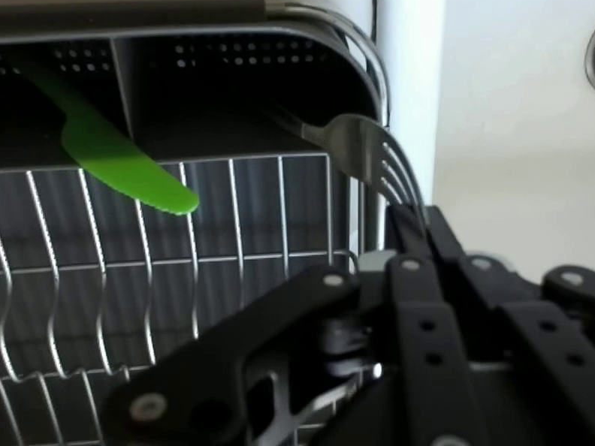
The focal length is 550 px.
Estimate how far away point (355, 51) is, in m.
0.256
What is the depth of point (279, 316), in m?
0.107
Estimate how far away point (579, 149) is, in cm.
61.0
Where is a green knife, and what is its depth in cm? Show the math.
Location: (120, 157)
Edges: (72, 159), (107, 119)
Size in pixels = √((107 − 72)² + (159 − 119)²) = 53 px
Real size ≈ 2.3 cm
Distance = focal length × real size ÷ size in pixels = 550 × 2.3 ÷ 53 = 23.9 cm
